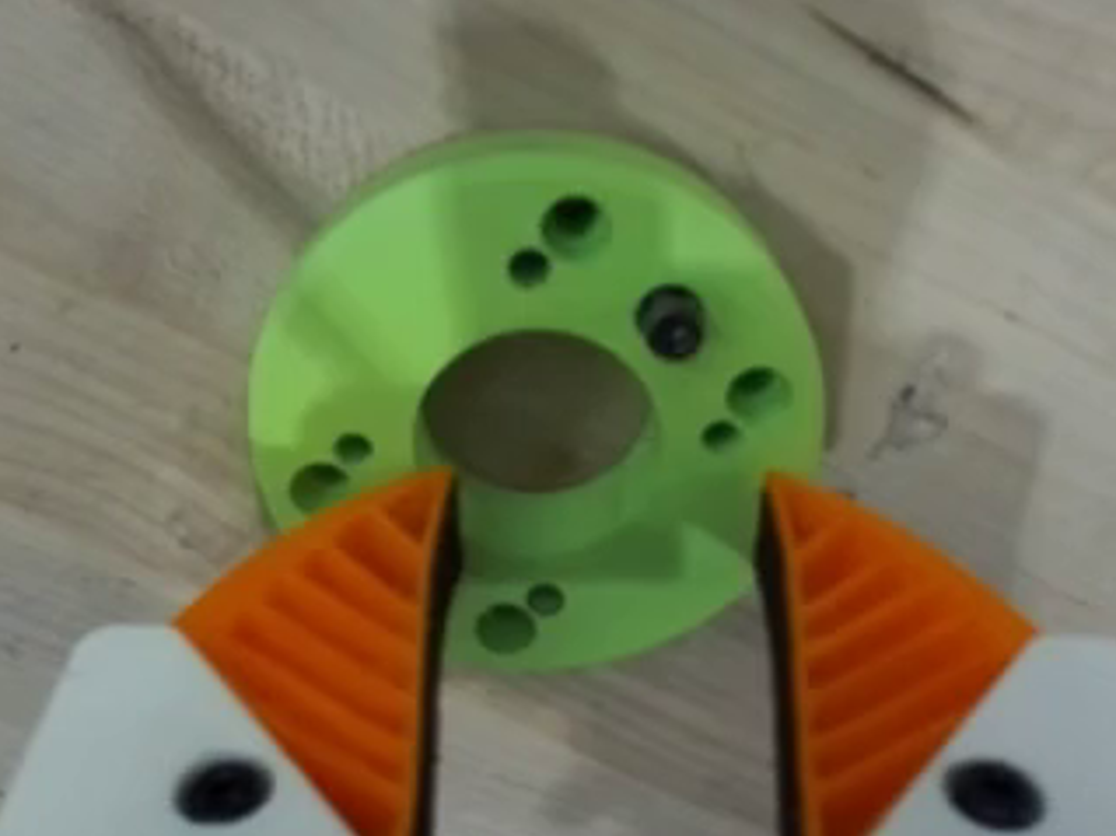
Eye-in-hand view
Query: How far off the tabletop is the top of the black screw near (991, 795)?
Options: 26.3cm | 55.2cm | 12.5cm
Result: 12.5cm
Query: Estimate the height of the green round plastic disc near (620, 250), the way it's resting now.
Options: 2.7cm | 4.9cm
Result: 2.7cm
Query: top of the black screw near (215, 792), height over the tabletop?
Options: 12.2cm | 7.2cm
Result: 12.2cm
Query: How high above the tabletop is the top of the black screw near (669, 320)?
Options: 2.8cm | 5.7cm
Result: 2.8cm
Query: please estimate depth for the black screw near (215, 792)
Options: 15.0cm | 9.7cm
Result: 9.7cm
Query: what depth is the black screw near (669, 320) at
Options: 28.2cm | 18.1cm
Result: 18.1cm
